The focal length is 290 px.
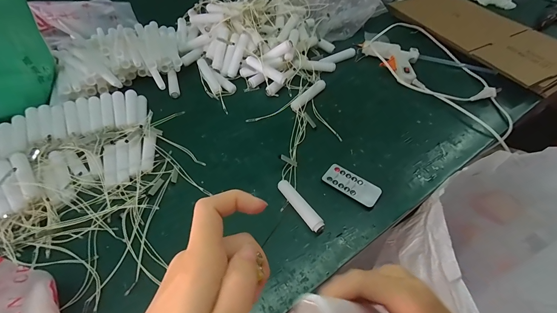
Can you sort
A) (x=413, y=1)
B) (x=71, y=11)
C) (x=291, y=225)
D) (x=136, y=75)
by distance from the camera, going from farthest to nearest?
1. (x=413, y=1)
2. (x=71, y=11)
3. (x=136, y=75)
4. (x=291, y=225)

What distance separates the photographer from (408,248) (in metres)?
0.453

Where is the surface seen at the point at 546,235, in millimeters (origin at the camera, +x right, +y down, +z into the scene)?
(517, 151, 542)

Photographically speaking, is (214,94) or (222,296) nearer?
(222,296)

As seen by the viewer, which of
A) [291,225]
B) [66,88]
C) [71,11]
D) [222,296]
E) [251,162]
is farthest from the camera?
[71,11]

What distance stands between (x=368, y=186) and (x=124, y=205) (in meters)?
0.355

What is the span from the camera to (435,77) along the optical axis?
2.096 ft

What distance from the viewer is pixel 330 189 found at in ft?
1.403

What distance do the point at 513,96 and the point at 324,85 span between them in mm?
394

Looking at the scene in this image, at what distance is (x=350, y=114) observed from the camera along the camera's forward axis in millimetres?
537

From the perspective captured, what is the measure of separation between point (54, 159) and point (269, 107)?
358 millimetres

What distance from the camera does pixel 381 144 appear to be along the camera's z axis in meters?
0.483

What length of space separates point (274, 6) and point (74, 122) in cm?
46.1

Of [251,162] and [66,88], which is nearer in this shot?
[251,162]

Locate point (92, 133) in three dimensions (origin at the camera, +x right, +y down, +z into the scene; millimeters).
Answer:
(-312, -38, 486)

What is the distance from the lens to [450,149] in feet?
1.561

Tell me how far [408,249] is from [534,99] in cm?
42.1

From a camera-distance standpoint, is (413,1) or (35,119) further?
(413,1)

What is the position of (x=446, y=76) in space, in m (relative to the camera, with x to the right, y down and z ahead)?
(0.372, -0.176, 0.627)

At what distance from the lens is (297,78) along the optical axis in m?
0.577

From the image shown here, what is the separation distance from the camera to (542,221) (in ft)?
1.763

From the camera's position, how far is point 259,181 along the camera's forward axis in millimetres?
440

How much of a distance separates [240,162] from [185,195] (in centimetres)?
9.8
